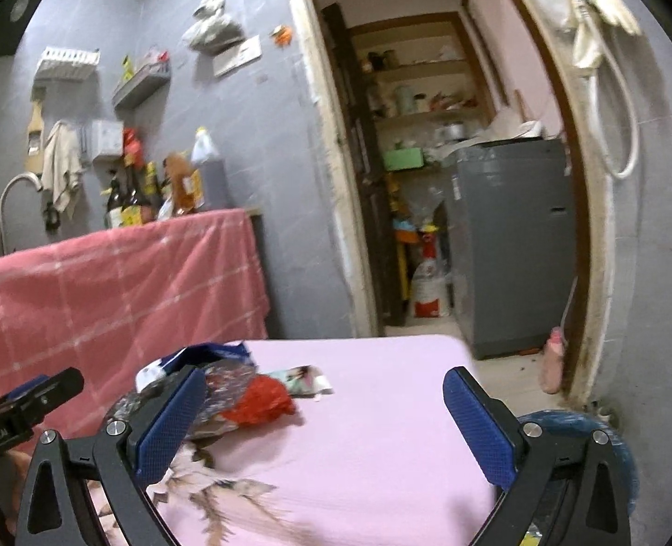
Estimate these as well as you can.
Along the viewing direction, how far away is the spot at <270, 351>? 46.0cm
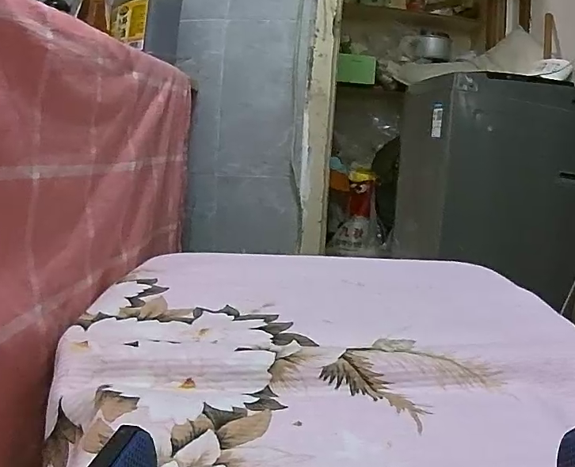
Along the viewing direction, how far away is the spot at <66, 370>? 30.7cm
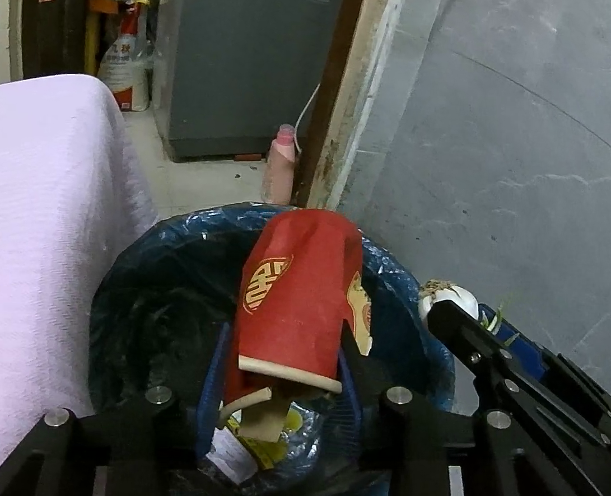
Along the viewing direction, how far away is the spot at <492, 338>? 12.6cm
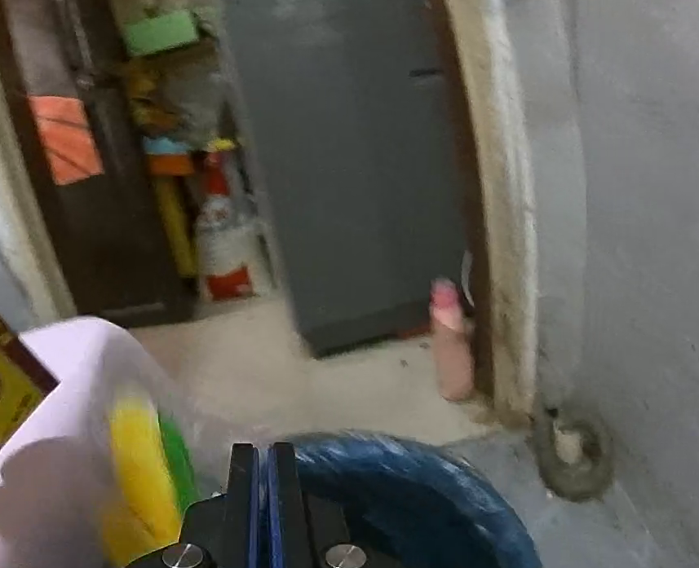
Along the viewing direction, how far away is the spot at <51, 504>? 19.1cm
